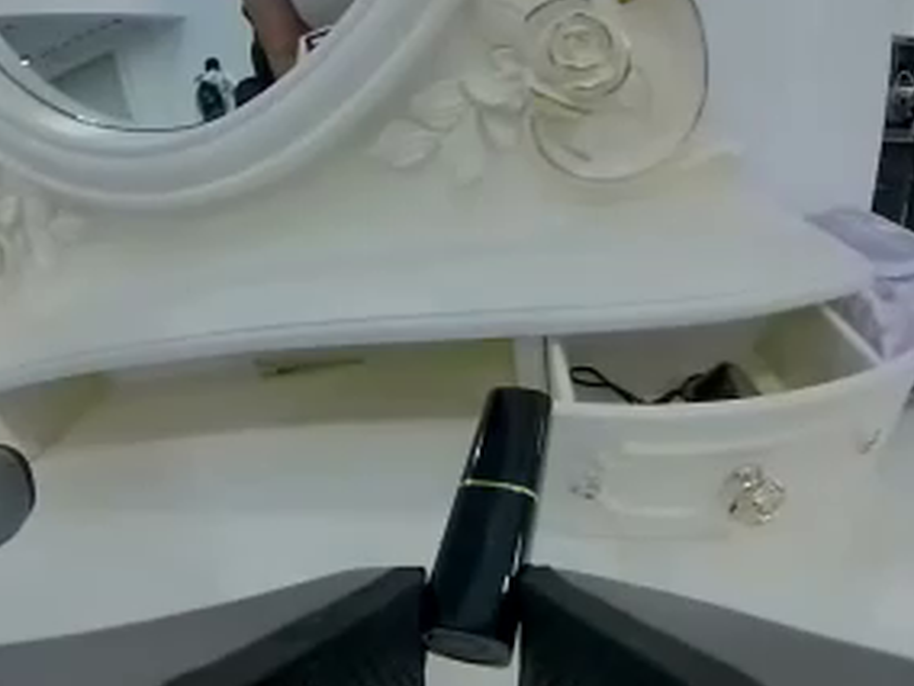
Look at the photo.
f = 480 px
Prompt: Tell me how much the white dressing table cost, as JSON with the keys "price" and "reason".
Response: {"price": null, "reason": "The photo doesn't show what the dressing table cost."}

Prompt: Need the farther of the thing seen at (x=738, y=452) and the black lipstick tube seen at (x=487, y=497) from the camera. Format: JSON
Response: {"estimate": "thing seen at (x=738, y=452)"}

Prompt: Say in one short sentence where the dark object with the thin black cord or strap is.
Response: It is inside the open drawer on the right.

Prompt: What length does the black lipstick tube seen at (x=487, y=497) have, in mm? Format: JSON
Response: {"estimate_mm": 72}

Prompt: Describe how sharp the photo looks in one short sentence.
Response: The photo is somewhat soft and blurry, with little fine detail.

